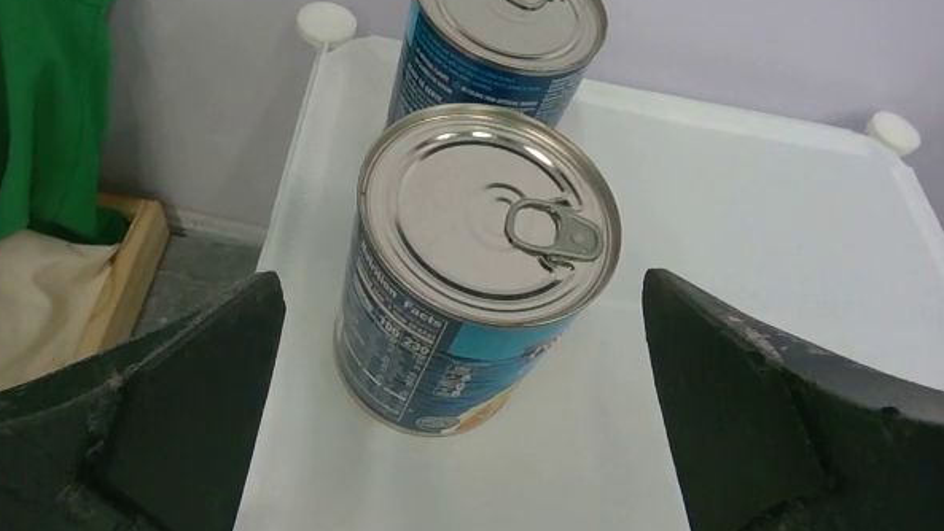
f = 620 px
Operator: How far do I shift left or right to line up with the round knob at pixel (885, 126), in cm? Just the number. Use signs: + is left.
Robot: -30.2
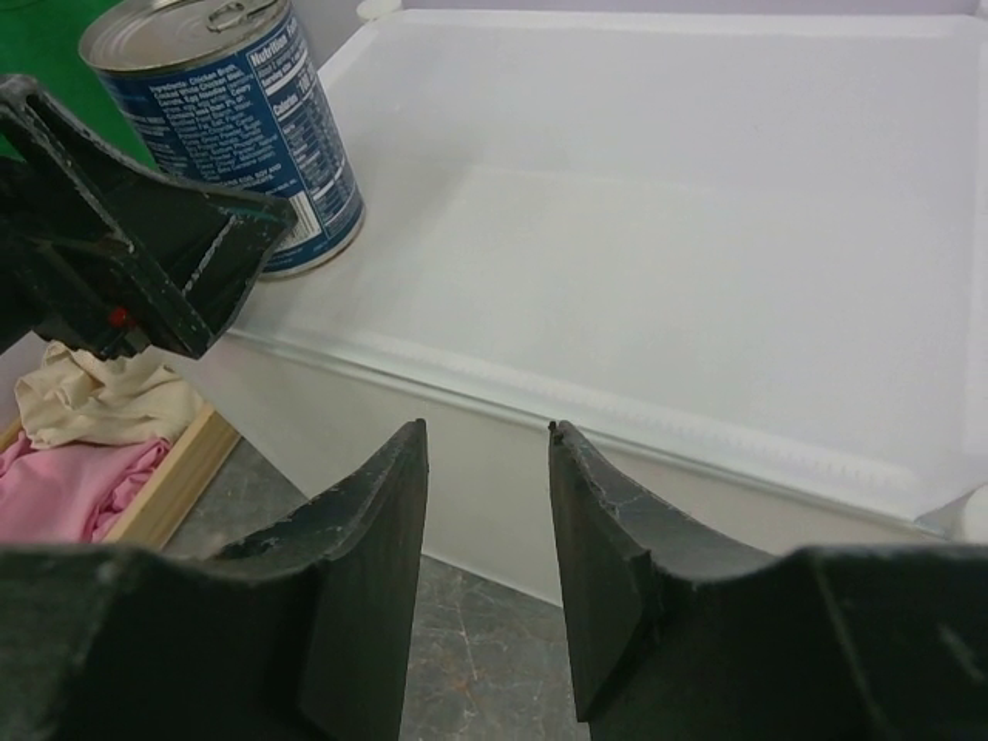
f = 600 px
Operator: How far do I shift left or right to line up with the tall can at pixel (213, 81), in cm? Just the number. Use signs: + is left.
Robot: 10.3
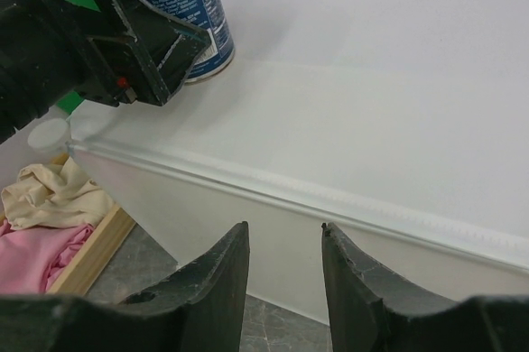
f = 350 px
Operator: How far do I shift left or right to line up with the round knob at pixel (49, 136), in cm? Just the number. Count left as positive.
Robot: 20.7
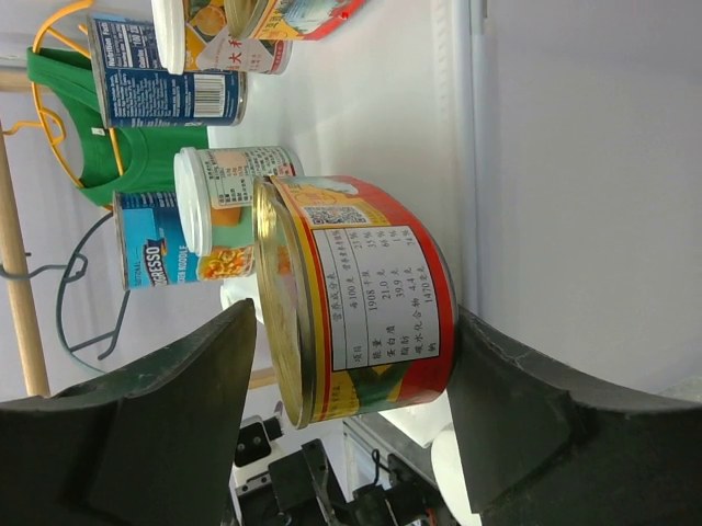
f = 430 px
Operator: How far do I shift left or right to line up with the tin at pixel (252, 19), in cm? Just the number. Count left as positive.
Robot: 3.9
